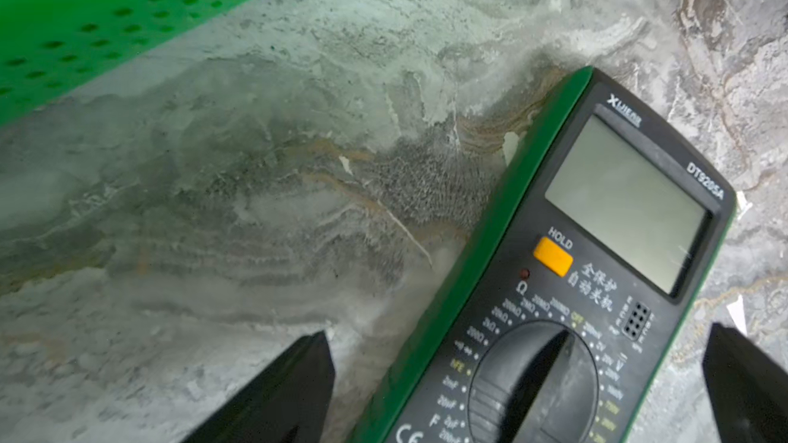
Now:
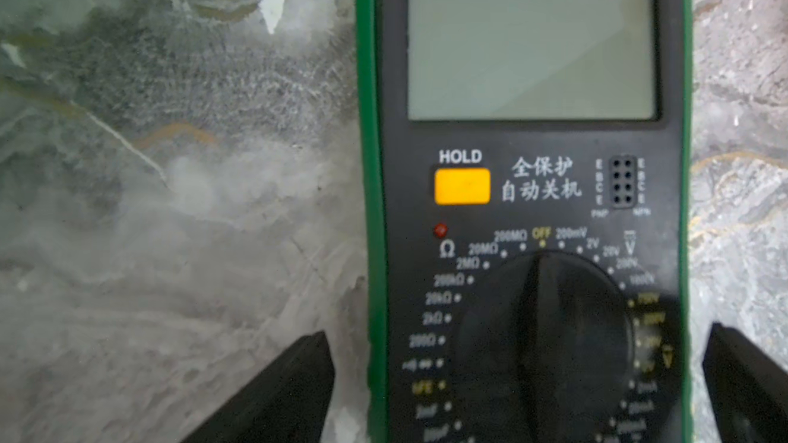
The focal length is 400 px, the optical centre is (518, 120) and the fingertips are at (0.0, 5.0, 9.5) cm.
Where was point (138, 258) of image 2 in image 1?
[407, 320]
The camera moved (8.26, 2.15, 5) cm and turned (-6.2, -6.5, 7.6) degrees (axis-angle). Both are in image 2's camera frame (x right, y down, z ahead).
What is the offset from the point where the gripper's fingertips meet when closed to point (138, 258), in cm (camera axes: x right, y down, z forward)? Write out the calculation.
In image 1: (407, 320)
Lens distortion: small
Without the rotation = (407, 320) rotated by (6.2, 6.5, -7.6) degrees = (481, 274)
Parallax in x = 481 - 138 = 343 px
Pixels from centre = 481 - 518 = -37 px
Depth = (focal length * move right - pixels from centre * move ahead) / parallax = (400 * 8.26 - (-37) * 5) / 343 = (3304 - (-185)) / 343 = 3489 / 343 = 10.2 cm
Right of the camera: about -9.7 cm
Down from the camera: about 3.3 cm
From the fingertips = (right, down, depth) - fingertips = (-9.7, 3.3, 10.2) - (0.0, 5.0, 9.5) = (-9.7, -1.7, 0.7) cm
Is that point where the fingertips would close? no
